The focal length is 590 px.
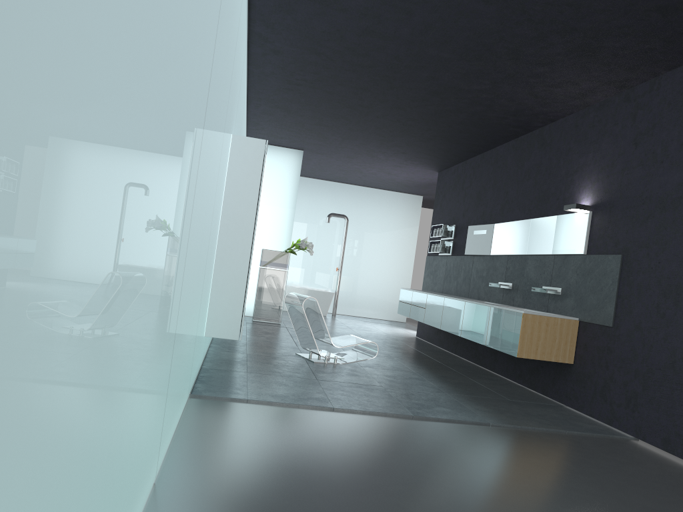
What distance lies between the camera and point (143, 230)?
5.99 ft

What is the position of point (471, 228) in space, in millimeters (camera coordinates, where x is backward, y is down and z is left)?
(-10736, -737, -2355)

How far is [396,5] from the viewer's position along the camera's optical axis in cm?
550

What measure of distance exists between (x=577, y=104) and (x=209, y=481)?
6548 mm

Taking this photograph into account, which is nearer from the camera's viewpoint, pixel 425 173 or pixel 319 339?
pixel 319 339

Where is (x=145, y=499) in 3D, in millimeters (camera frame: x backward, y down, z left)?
(-2874, 1122, 955)

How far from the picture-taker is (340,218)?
17.0 meters

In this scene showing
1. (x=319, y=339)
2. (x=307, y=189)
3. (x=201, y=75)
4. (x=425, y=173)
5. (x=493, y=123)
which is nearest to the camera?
(x=201, y=75)

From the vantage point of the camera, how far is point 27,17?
76cm

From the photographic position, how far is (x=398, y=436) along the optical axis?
4.86 m

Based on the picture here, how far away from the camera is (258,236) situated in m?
12.9

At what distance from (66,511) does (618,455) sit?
5.09 metres

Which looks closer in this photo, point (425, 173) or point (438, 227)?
point (438, 227)

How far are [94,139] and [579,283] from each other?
6.98 metres

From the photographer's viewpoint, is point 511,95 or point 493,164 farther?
point 493,164

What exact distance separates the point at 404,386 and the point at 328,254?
10.2 m

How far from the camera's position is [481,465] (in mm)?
4362

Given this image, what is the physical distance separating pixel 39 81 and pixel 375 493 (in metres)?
3.18

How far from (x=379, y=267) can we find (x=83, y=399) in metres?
16.0

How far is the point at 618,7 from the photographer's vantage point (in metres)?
4.99

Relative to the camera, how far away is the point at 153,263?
6.91 feet

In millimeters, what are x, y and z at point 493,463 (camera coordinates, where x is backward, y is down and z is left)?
(-4474, 1469, -1153)

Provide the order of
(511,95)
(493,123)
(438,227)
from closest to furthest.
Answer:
(511,95), (493,123), (438,227)
